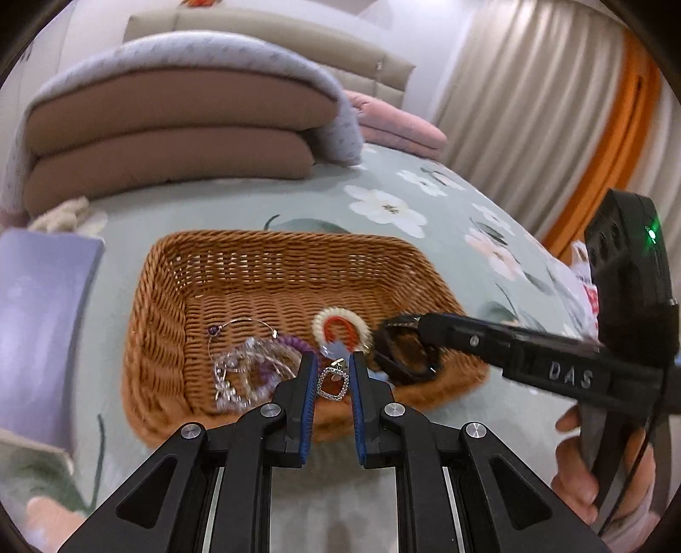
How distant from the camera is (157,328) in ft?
0.527

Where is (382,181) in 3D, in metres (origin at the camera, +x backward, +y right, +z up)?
(-0.688, 0.134, 0.309)

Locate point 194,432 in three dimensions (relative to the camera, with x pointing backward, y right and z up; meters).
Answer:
(-0.062, -0.042, -0.042)

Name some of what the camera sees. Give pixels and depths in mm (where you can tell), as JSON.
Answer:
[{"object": "beaded bracelet", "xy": [340, 325]}, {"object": "square silver pendant", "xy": [333, 384]}, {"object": "grey blanket", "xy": [170, 127], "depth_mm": 319}, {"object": "brown wicker basket", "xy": [272, 272], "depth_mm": 264}, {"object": "purple bracelet", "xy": [294, 343]}, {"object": "lilac book", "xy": [38, 323]}]

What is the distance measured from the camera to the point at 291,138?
1.552 ft

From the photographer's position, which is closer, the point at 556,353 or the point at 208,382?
the point at 556,353

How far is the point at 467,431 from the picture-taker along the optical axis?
0.064 m

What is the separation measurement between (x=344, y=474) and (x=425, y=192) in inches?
31.75

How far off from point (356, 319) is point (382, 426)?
0.575 ft

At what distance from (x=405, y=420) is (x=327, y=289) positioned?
0.741ft

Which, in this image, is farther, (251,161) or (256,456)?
(251,161)

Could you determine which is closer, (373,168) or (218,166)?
(218,166)

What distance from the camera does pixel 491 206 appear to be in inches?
40.66

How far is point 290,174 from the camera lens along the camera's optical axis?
503 millimetres

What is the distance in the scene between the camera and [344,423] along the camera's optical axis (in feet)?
0.467

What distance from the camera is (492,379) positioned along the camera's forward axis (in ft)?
0.928

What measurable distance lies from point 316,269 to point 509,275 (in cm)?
50.0

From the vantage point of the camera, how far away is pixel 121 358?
0.171 metres
